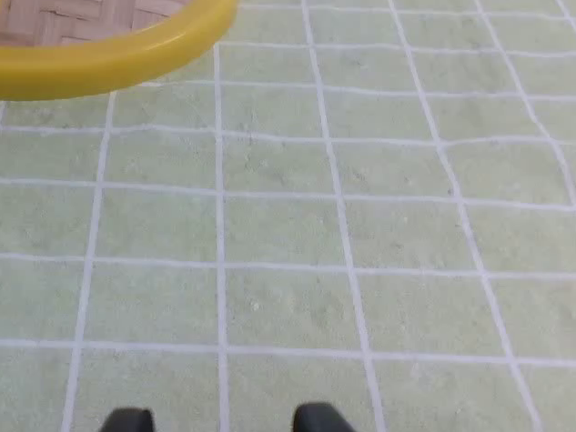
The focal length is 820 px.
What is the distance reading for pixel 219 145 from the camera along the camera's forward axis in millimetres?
360

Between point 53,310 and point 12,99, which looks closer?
point 53,310

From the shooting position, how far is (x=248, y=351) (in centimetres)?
27.6

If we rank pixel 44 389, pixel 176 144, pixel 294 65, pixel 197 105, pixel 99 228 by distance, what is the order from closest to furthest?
pixel 44 389
pixel 99 228
pixel 176 144
pixel 197 105
pixel 294 65

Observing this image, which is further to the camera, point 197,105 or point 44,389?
point 197,105

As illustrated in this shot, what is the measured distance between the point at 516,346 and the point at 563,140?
0.440 ft

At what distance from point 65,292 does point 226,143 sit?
0.110 meters

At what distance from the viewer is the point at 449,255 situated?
324mm

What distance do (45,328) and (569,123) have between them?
10.27 inches

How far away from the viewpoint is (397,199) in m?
0.346

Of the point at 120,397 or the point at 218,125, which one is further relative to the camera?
the point at 218,125

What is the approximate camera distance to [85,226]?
1.021 feet

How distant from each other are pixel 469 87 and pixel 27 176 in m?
0.217

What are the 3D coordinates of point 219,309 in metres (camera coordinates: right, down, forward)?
(-0.024, 0.033, 0.288)

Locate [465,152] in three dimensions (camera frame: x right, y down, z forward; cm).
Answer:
(7.7, -2.8, 37.6)

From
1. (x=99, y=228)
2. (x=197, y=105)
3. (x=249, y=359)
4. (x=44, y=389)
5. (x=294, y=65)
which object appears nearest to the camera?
(x=44, y=389)

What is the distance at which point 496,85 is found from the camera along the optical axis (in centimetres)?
42.1

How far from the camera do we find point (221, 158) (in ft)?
1.159

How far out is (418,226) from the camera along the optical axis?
0.335 metres

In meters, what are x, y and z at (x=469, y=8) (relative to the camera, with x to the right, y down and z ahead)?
(0.098, -0.114, 0.478)

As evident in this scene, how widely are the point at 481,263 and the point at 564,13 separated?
0.222m

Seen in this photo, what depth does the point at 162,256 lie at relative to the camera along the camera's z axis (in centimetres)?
30.4

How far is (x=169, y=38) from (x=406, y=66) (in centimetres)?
11.9
